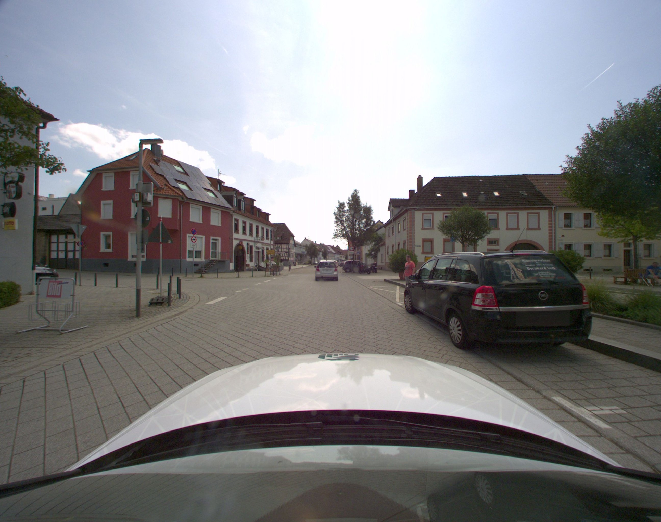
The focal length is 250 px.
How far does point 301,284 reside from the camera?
51.3 feet

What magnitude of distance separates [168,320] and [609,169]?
34.5 feet

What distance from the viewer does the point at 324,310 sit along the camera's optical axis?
7484 mm

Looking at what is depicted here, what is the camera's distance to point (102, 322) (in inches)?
244

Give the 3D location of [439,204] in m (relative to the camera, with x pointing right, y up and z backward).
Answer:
(11.44, 5.96, -27.05)

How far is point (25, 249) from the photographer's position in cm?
1011

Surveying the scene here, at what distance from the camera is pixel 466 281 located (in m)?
4.07

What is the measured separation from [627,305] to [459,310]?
4854 mm

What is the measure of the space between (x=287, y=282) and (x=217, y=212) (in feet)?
58.9

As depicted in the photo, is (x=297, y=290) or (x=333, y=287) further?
(x=333, y=287)

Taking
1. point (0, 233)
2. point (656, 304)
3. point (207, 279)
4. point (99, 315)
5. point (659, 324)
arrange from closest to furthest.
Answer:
point (659, 324)
point (656, 304)
point (99, 315)
point (0, 233)
point (207, 279)

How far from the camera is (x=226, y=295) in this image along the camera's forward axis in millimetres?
10849

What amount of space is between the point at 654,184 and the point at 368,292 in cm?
863

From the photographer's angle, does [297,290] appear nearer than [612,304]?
No

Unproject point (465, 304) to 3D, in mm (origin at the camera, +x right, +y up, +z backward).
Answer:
(1891, -643, -3604)

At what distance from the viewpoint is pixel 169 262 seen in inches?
963

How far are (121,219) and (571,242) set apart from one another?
150 feet

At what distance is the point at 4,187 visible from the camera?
958 cm

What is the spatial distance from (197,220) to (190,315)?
23.3 metres

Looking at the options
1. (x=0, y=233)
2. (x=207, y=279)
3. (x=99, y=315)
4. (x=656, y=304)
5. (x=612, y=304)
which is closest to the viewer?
(x=656, y=304)

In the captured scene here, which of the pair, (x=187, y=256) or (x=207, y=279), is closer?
(x=207, y=279)

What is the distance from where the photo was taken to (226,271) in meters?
30.4

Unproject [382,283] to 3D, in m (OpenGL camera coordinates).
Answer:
(2.94, -1.46, -15.19)
